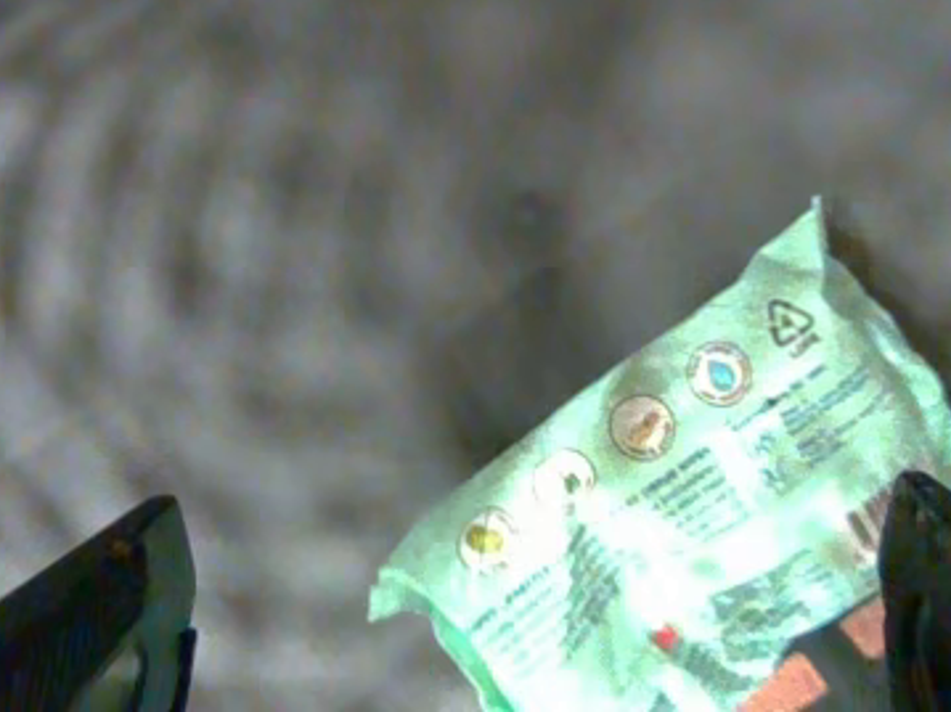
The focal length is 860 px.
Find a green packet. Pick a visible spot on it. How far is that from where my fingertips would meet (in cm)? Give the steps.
Where the fingertips would meet: pixel (508, 541), depth ~ 9.5 cm
Green packet: pixel (658, 541), depth ~ 15.5 cm
Forward = object depth - fingertip depth = 15.5 - 9.5 = 6.0 cm
Right of the fingertips ~ 2.6 cm
Down from the fingertips ~ 2.1 cm
Distance = sqrt(forward**2 + right**2 + down**2) = sqrt(6.0**2 + 2.6**2 + 2.1**2) = 6.9 cm
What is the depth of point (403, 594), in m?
0.165
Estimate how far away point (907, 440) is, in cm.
16.1
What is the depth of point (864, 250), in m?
0.199
